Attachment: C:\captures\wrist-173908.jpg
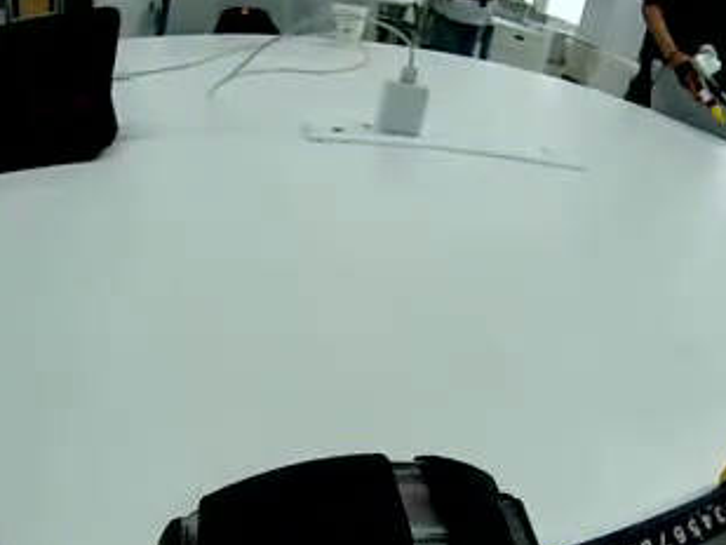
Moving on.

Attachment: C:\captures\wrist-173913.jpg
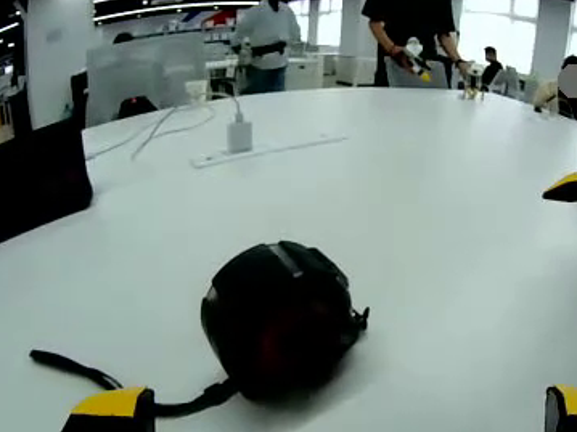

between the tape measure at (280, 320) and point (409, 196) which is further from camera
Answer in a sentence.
It's point (409, 196).

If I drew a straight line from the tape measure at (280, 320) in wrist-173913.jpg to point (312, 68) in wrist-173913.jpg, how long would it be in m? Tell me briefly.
Roughly 4.029 metres in a straight line.

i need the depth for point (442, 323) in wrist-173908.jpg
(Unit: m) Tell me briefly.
Roughly 0.260 metres.

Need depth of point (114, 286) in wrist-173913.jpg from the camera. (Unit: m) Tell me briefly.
Estimated at 0.299 metres.

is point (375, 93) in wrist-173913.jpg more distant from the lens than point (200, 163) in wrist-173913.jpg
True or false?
True.

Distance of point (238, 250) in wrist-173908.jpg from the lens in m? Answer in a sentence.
It's about 0.287 metres away.

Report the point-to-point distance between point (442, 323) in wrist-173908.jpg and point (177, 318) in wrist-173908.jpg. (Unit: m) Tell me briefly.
Estimated: 0.137 metres.

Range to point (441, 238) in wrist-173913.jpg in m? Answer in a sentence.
That's 0.344 metres.

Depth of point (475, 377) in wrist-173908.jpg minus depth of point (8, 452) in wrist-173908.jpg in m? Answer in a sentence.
Point (475, 377) in wrist-173908.jpg is farther by 0.075 metres.

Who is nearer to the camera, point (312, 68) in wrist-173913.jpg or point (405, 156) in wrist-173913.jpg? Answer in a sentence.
The closer one is point (405, 156) in wrist-173913.jpg.

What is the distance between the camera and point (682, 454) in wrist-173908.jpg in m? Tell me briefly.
Depth: 0.205 metres.

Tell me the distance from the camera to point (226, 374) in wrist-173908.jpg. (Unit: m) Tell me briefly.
0.210 metres, roughly.

